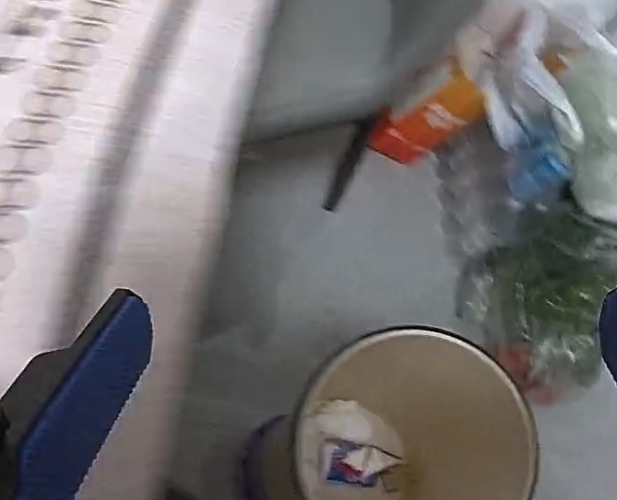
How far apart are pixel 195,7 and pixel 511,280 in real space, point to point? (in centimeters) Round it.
84
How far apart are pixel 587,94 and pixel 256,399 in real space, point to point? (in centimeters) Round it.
72
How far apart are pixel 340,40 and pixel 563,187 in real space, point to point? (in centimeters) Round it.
46
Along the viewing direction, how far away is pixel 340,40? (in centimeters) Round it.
65
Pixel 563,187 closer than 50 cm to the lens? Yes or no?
no
